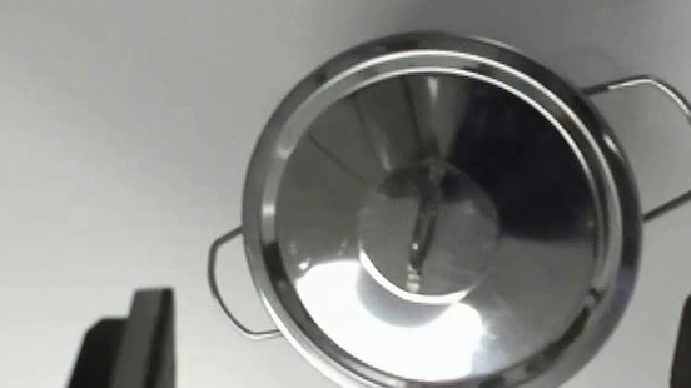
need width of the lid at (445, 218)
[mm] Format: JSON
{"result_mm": 96}

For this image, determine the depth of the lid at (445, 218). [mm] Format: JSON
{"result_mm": 226}

